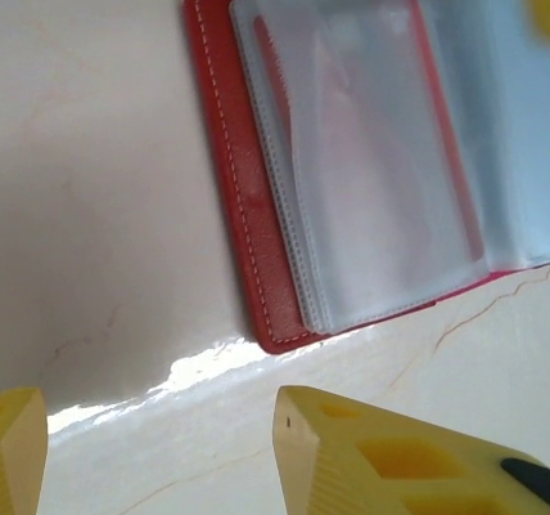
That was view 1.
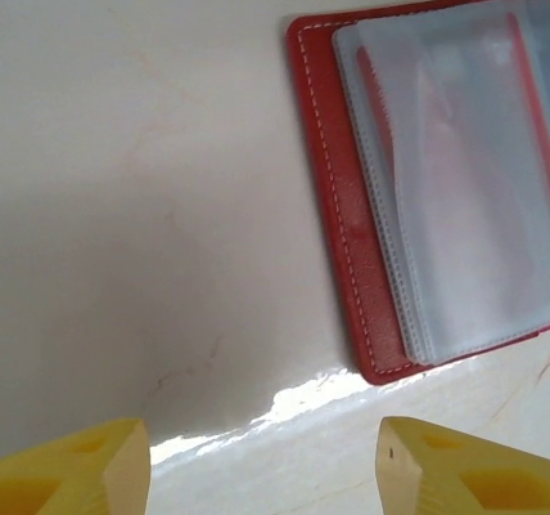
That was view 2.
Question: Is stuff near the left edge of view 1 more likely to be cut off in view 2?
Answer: no

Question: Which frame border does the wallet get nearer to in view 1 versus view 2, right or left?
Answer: left

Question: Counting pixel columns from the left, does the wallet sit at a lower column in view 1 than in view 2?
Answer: yes

